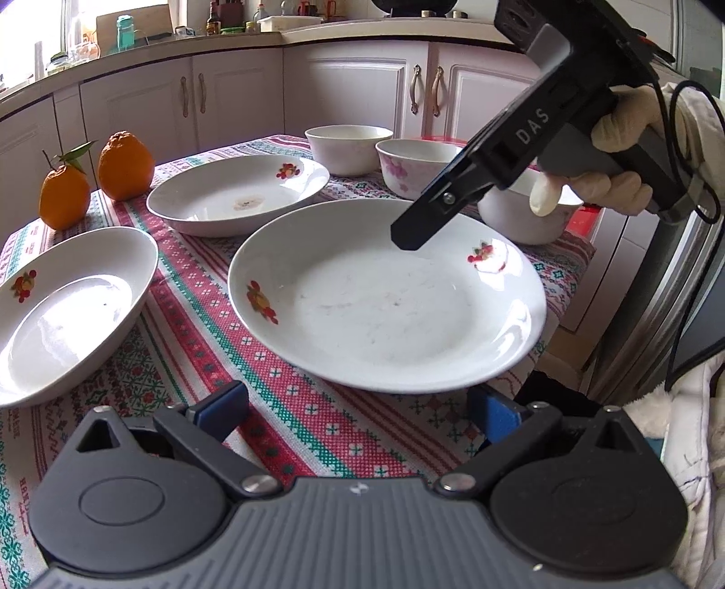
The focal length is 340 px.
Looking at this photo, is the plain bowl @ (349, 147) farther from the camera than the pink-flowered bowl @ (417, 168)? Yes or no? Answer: Yes
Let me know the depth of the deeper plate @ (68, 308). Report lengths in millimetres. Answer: 185 millimetres
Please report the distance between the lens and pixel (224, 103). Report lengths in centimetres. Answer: 95.3 centimetres
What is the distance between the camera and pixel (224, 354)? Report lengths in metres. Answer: 0.172 metres
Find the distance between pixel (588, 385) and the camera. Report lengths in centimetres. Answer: 72.4 centimetres
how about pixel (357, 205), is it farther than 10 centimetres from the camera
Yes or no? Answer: Yes
